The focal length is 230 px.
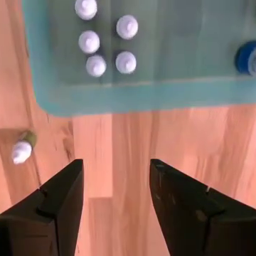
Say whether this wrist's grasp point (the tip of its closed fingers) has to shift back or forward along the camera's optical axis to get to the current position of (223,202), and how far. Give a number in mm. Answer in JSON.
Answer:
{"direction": "back", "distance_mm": 41}

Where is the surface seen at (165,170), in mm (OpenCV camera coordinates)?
(14, 16, 92)

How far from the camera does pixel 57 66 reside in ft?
0.74

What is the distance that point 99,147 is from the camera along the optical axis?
27.1 cm

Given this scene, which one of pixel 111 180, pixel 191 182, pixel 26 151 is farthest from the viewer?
pixel 111 180

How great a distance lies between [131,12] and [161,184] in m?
0.18

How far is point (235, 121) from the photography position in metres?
0.29

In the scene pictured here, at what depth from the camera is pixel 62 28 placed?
212 mm

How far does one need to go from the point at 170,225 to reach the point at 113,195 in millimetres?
227

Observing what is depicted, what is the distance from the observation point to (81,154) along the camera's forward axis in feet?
0.89

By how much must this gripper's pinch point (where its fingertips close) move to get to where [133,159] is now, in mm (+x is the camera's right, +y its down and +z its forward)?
(11, 20, 176)

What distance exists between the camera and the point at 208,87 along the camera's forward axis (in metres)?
0.26

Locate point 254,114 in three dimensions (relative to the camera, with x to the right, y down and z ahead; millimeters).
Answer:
(144, -15, 288)

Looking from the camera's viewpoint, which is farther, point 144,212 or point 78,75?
point 144,212

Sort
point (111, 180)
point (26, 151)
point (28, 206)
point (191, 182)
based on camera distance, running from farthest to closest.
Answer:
point (111, 180) → point (26, 151) → point (191, 182) → point (28, 206)

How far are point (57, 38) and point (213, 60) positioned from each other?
0.16 m

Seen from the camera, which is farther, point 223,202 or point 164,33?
point 164,33

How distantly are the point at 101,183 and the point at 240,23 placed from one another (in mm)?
229

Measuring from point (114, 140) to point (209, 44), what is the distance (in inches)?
5.55

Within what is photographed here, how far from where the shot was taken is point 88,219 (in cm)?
31.2

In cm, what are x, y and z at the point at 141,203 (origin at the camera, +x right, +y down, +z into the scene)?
(1.7, 10.2, 31.5)

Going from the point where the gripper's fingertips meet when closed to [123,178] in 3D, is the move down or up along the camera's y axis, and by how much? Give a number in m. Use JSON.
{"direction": "down", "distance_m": 0.045}

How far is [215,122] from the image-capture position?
0.28m

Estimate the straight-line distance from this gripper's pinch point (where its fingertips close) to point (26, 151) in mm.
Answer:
153

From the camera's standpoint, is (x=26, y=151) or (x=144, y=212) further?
(x=144, y=212)

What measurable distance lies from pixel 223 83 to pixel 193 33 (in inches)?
2.55

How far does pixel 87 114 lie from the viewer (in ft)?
0.82
